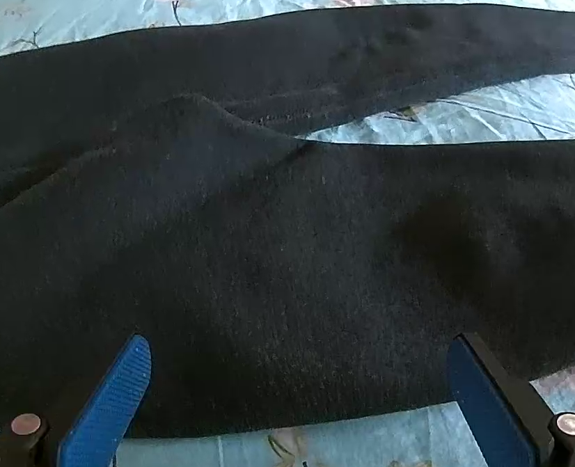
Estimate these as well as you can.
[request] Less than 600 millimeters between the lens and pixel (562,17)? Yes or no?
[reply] Yes
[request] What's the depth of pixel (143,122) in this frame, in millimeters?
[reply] 197 millimeters
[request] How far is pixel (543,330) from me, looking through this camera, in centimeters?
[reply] 14.7 centimeters
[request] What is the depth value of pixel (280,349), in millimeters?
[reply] 155 millimeters
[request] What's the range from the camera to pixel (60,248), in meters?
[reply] 0.164 meters
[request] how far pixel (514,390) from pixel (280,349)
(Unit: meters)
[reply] 0.091 meters
